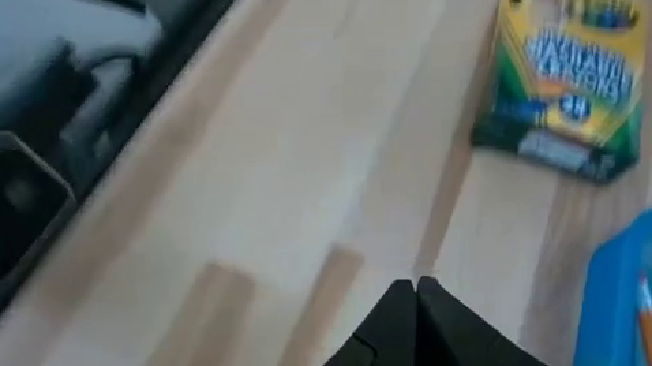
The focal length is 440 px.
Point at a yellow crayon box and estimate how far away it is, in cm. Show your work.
Position in the image: (562, 105)
Endpoints: (493, 60), (641, 91)
Size in pixels = √((641 - 493)² + (91 - 60)²) = 151 px
Actual size ≈ 7.2 cm
Depth = focal length × actual size / size in pixels = 440 × 7.2 / 151 = 21.0 cm
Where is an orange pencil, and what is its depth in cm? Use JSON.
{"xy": [647, 316], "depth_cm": 18.5}
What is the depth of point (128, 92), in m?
0.196
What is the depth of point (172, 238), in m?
0.177
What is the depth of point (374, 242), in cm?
18.9
